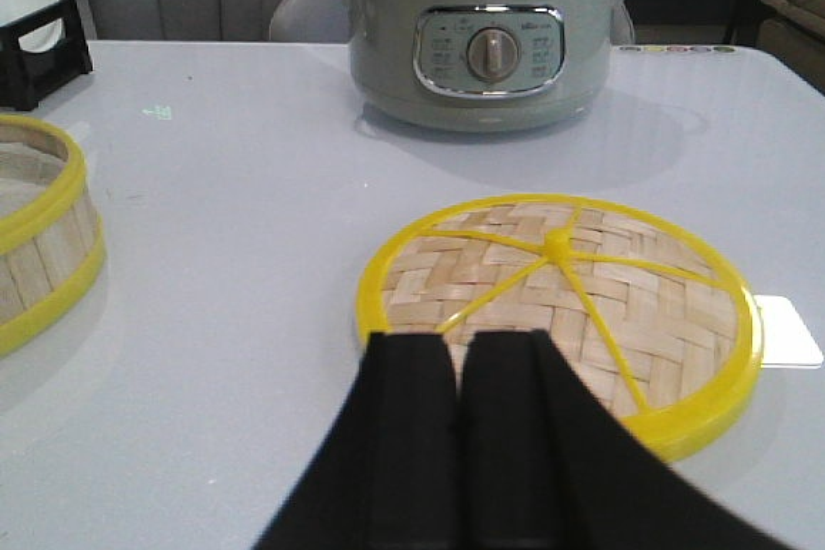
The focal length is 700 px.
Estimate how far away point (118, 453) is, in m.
0.314
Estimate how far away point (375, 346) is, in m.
0.108
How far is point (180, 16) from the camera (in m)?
1.513
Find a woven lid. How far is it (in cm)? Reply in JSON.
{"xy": [647, 311], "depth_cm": 35.5}
